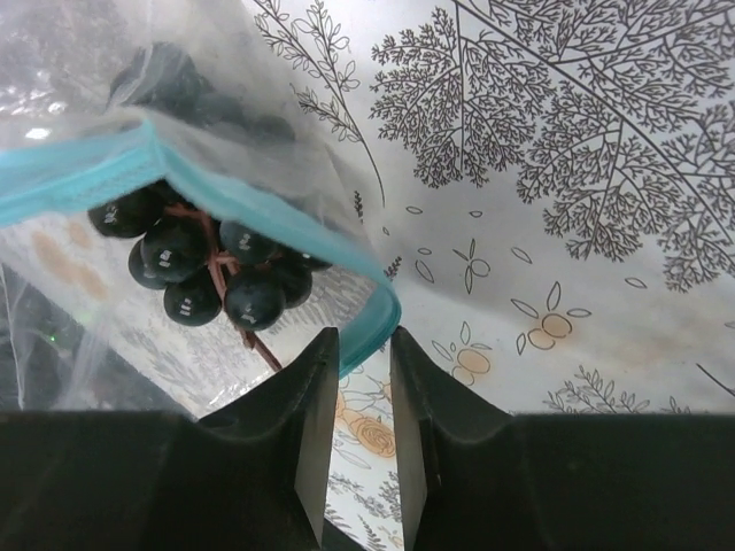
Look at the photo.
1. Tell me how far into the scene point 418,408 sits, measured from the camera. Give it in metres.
Maybe 0.082 metres.
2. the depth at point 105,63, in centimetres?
The depth is 18.5 centimetres.
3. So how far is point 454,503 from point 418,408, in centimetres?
I get 2.7 centimetres.
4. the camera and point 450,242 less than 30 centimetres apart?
Yes.
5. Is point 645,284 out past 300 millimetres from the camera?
No.
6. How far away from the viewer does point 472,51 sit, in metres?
The depth is 0.120 metres.
